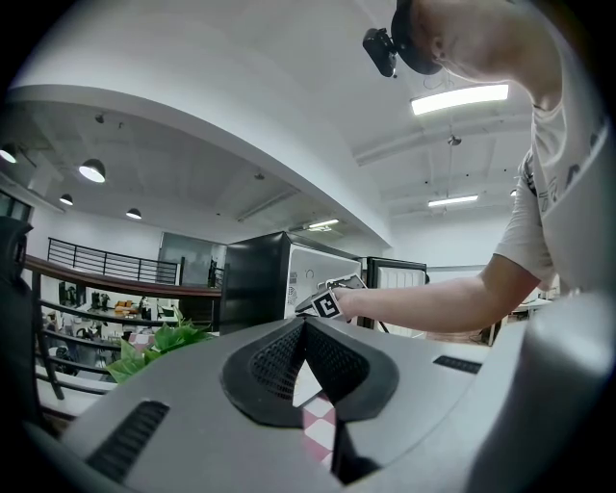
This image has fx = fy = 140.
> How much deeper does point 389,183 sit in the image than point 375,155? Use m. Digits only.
0.74
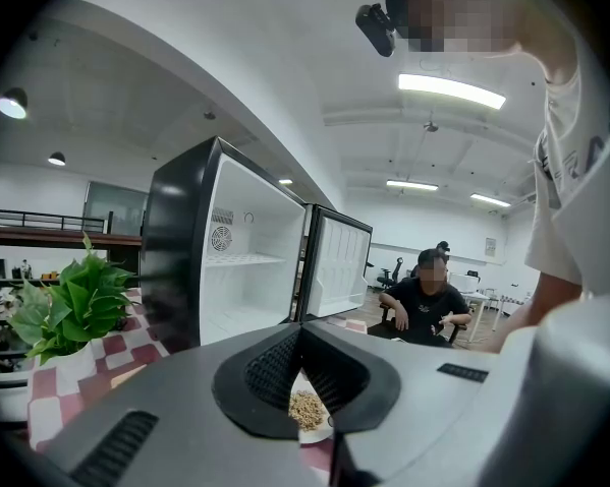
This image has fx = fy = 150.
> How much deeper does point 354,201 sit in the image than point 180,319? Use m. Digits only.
4.59
